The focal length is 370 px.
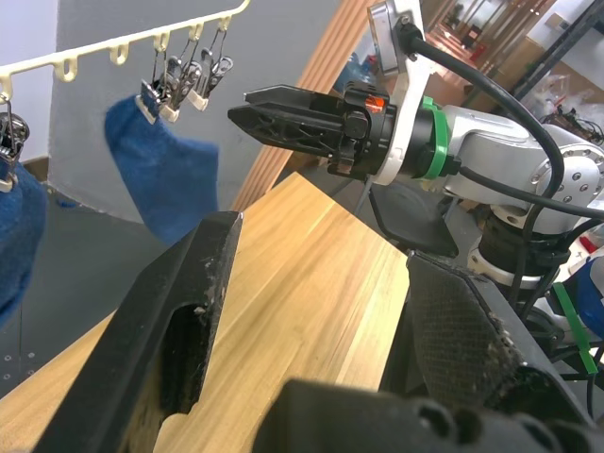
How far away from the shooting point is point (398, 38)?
200 millimetres

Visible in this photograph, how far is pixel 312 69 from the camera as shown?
1.868 feet

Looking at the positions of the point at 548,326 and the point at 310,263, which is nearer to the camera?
the point at 548,326

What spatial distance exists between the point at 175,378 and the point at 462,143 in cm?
22.9

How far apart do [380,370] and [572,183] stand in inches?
12.94

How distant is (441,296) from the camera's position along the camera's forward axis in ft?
0.27

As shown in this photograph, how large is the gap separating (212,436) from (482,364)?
1.184 ft

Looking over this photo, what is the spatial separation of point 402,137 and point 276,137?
0.253 feet

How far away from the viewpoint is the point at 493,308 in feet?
0.23

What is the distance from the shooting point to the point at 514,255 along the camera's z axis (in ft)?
0.89

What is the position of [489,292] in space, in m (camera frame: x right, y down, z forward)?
(0.038, 0.013, 0.075)

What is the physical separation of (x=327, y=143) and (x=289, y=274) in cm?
33.7

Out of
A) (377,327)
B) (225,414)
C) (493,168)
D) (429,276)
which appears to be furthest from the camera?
(377,327)

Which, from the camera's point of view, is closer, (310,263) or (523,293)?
(523,293)

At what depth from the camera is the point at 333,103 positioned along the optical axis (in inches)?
9.29

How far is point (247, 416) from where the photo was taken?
382 mm

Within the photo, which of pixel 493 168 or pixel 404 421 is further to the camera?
pixel 493 168

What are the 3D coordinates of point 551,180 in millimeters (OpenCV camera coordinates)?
(148, -27, 215)

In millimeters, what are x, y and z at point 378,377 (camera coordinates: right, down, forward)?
(98, 188, 462)

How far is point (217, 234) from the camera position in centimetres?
7.9

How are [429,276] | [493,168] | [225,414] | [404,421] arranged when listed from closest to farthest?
1. [404,421]
2. [429,276]
3. [493,168]
4. [225,414]

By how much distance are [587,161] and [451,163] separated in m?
0.08

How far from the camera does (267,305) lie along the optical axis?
0.49 m
